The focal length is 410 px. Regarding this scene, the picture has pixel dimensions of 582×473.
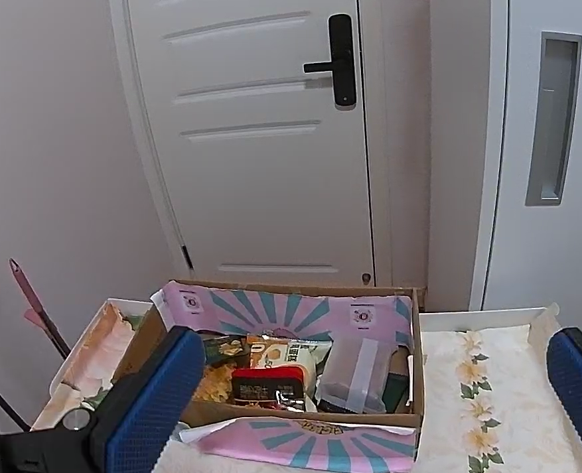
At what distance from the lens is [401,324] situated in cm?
45.9

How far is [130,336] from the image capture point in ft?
1.932

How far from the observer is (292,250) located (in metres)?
1.521

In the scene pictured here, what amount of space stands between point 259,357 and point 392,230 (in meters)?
1.018

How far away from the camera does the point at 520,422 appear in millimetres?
359

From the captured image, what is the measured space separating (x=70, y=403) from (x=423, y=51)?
3.773 ft

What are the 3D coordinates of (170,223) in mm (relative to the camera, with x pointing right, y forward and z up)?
(-476, 1559, 45)

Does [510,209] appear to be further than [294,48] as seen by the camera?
No

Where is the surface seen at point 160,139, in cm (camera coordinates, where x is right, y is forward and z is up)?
(-47.4, 137.0, 33.1)

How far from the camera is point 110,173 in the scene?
49.44 inches

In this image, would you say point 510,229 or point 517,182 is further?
point 510,229

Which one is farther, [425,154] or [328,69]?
[425,154]

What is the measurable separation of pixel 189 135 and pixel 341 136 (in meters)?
0.521

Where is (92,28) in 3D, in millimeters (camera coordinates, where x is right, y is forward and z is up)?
(-661, 1057, 627)

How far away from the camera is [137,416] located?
8.1 centimetres

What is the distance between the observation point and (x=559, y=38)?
0.297 meters

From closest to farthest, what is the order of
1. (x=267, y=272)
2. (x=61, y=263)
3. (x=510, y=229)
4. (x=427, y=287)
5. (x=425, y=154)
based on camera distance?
(x=510, y=229) < (x=61, y=263) < (x=425, y=154) < (x=427, y=287) < (x=267, y=272)

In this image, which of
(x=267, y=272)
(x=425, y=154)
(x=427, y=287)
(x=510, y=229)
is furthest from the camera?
(x=267, y=272)

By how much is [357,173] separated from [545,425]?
102.9cm

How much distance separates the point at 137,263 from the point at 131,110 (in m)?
0.538

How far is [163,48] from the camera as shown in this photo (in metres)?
1.182

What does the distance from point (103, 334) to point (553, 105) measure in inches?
26.50

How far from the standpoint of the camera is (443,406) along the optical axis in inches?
15.98
